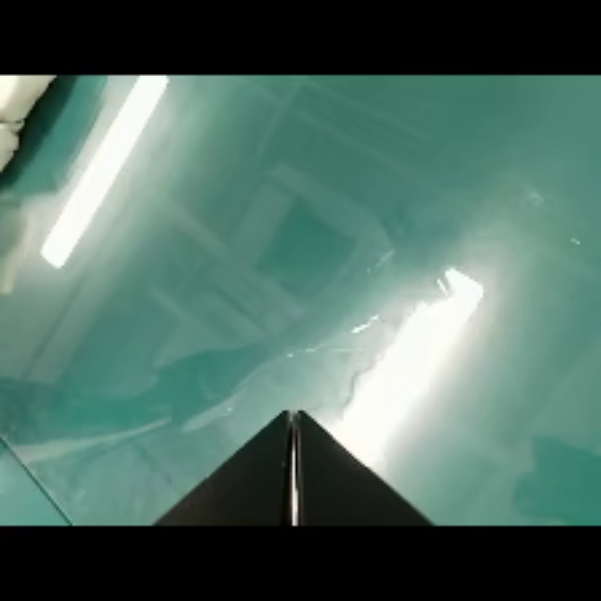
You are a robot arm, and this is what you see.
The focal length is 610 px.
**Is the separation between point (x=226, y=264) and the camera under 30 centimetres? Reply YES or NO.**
NO.

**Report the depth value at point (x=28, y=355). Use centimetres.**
Around 54.3 centimetres.

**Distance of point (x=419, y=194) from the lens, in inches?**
Around 15.0 inches.

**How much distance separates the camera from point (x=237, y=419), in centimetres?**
Around 41.3 centimetres.

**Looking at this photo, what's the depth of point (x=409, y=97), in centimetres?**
Around 39.6 centimetres.

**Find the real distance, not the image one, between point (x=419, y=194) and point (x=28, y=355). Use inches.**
Around 14.2 inches.

